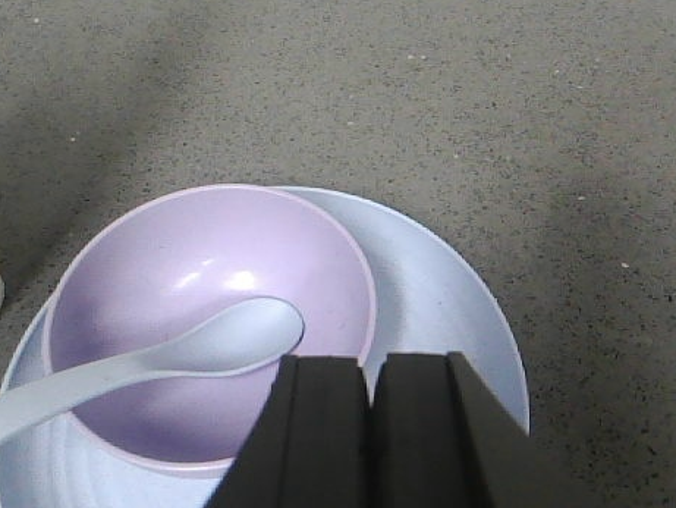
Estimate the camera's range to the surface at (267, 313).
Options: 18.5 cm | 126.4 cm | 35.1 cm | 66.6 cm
35.1 cm
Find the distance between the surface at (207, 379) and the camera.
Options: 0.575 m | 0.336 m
0.336 m
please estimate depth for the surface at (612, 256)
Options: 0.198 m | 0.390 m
0.390 m
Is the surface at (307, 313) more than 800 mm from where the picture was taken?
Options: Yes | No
No
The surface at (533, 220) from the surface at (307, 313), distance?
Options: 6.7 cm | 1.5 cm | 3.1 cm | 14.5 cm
14.5 cm
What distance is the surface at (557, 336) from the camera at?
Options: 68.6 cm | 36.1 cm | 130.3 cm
36.1 cm
